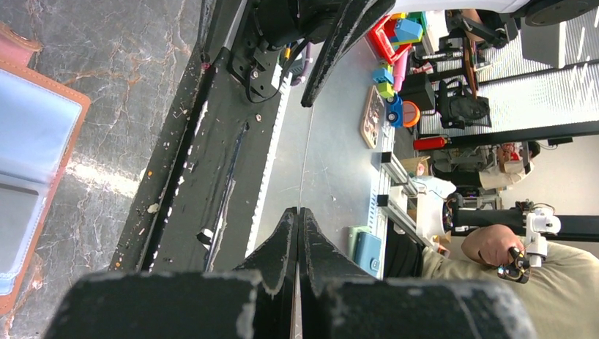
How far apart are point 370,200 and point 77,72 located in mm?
596

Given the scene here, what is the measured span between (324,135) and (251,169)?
20.1 cm

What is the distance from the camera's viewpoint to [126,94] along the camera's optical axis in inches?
11.04

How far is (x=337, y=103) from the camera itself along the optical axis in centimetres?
61.8

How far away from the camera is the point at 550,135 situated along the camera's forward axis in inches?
132.07

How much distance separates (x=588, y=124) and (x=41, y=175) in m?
4.34

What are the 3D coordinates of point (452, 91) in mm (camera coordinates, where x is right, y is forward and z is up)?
(1796, 3704, 913)

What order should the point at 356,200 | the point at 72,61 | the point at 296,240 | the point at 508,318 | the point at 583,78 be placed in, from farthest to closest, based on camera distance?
the point at 583,78 → the point at 356,200 → the point at 72,61 → the point at 296,240 → the point at 508,318

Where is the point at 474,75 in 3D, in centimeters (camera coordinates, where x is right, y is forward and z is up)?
(168.6, 303.2, 90.5)

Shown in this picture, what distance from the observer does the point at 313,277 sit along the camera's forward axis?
0.07 metres

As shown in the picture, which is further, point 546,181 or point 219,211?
point 546,181

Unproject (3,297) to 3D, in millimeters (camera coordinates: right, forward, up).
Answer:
(-187, 200, -81)

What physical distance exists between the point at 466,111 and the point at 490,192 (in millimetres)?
1170

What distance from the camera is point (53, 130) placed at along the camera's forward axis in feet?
0.73

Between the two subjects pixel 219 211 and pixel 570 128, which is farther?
pixel 570 128

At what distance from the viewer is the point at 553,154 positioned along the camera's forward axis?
3.58 meters

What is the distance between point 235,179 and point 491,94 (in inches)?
159.29

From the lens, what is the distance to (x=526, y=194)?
3710 millimetres

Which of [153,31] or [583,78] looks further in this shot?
[583,78]

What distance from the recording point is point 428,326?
0.03 m

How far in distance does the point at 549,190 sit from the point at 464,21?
132.89 inches

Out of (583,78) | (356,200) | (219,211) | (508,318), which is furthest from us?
(583,78)

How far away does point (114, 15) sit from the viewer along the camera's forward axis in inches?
10.88
